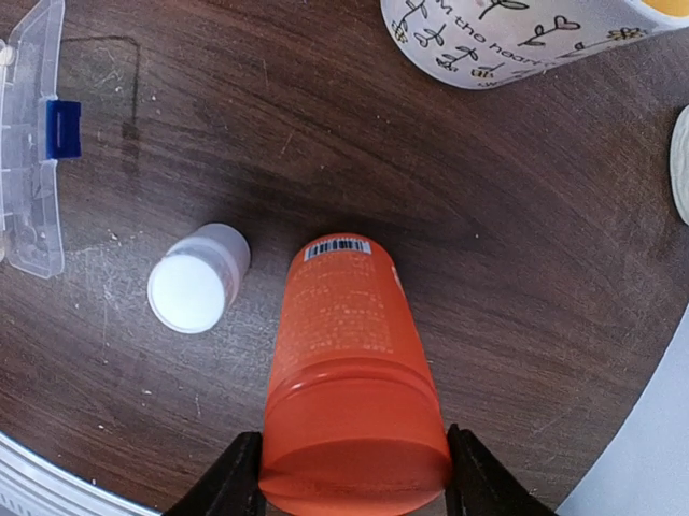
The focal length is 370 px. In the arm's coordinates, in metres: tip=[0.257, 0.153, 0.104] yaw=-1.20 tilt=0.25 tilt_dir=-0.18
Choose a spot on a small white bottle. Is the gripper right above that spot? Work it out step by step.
Small white bottle: at (195, 282)
Going straight down, the gripper lands at: (355, 450)
Error right in the image ≈ -0.047 m
Error up in the image ≈ 0.042 m
Image right, in the arm's axes = (cos(yaw), sin(yaw)) = (cos(-1.20), sin(-1.20)) = (0.362, -0.932)
Image up, in the arm's axes = (-sin(yaw), cos(yaw)) = (0.932, 0.362)
Move = error right × image right + error up × image up = -0.047 × (0.362, -0.932) + 0.042 × (0.932, 0.362) = (0.022, 0.059) m
Goal = tip + move = (0.257, 0.153) + (0.022, 0.059) = (0.279, 0.212) m
Length of the move = √(0.022² + 0.059²) = 0.063 m
Lined up (within 0.02 m)? 0.063 ≥ 0.02, so no
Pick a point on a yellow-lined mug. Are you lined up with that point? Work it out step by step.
Yellow-lined mug: at (472, 43)
Going straight down, the gripper lands at: (355, 450)
Error right in the image ≈ 0.050 m
Error up in the image ≈ 0.123 m
Image right, in the arm's axes = (cos(yaw), sin(yaw)) = (cos(-1.20), sin(-1.20)) = (0.362, -0.932)
Image up, in the arm's axes = (-sin(yaw), cos(yaw)) = (0.932, 0.362)
Move = error right × image right + error up × image up = 0.050 × (0.362, -0.932) + 0.123 × (0.932, 0.362) = (0.133, -0.002) m
Goal = tip + move = (0.257, 0.153) + (0.133, -0.002) = (0.390, 0.151) m
Length of the move = √(0.133² + (-0.002)²) = 0.133 m
Lined up (within 0.02 m)? 0.133 ≥ 0.02, so no
